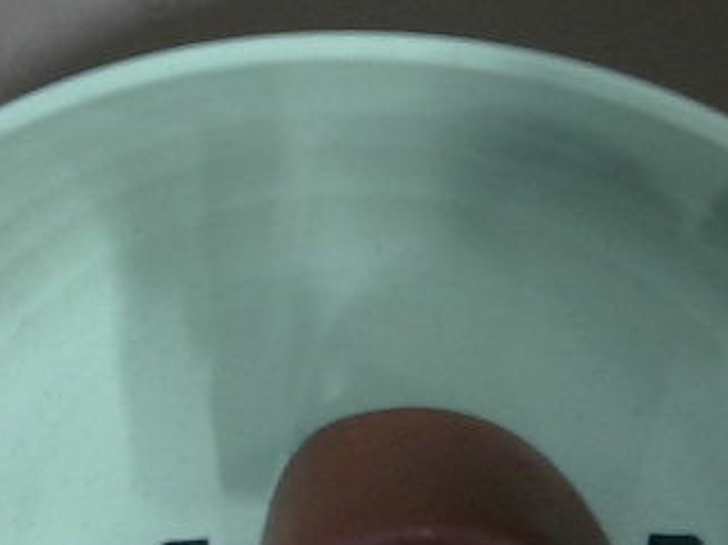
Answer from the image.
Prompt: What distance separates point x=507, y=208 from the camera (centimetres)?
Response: roughly 14.8 centimetres

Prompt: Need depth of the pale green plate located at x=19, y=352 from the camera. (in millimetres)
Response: roughly 159 millimetres

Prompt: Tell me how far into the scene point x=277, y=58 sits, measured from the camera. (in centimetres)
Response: roughly 12.7 centimetres

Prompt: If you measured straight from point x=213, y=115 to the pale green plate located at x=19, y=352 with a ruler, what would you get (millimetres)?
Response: roughly 51 millimetres

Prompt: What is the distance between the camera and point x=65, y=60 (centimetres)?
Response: roughly 14.6 centimetres

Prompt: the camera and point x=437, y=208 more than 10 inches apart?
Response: no

